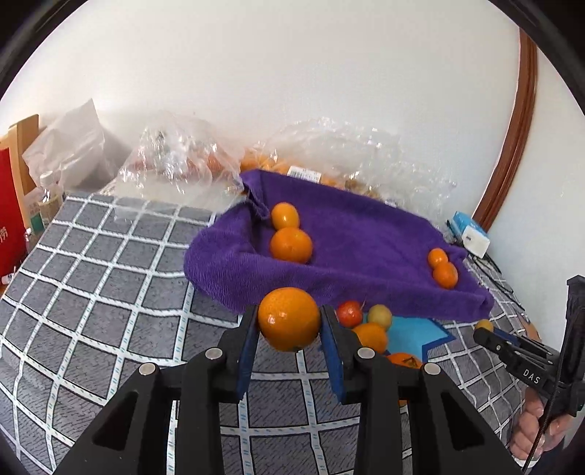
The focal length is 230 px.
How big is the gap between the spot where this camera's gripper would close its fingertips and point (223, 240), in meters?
0.072

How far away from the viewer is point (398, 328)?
0.193 m

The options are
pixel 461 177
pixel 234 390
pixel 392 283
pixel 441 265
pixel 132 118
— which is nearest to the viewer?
pixel 234 390

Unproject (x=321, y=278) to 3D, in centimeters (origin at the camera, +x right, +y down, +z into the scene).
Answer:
(2.5, 2.0, 17.2)

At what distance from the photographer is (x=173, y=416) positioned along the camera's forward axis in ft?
0.291

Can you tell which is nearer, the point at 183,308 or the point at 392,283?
the point at 183,308

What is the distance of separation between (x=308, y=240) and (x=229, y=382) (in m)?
0.162

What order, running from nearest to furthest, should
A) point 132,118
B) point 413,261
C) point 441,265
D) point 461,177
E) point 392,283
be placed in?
1. point 392,283
2. point 441,265
3. point 413,261
4. point 132,118
5. point 461,177

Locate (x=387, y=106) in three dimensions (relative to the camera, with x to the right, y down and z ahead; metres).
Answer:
(0.220, -0.330, 0.391)

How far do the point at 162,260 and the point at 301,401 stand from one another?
16.2 centimetres

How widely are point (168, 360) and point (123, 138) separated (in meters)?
0.538

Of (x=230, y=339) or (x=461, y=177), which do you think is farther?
(x=461, y=177)

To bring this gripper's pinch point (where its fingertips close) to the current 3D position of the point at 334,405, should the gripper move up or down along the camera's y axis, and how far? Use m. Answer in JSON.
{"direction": "down", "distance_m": 0.066}

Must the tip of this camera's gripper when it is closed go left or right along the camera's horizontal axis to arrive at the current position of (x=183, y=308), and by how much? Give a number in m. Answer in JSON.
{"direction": "left", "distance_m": 0.077}

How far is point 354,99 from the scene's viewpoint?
0.384 m

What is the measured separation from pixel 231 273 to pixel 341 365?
0.099 metres

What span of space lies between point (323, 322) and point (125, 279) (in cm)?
16.1

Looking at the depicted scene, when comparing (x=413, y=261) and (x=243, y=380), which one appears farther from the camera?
(x=413, y=261)

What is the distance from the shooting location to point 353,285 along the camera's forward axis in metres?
0.178

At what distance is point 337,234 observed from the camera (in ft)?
0.953

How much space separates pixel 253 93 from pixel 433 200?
0.461m

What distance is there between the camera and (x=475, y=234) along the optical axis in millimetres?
417

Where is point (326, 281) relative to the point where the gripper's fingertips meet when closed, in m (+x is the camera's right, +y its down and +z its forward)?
(0.030, -0.013, 0.043)

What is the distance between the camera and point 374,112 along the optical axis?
0.401m

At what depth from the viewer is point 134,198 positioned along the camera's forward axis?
21.8 centimetres

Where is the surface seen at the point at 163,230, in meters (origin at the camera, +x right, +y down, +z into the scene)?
(-0.130, -0.025, 0.208)

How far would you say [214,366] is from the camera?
6.8 centimetres
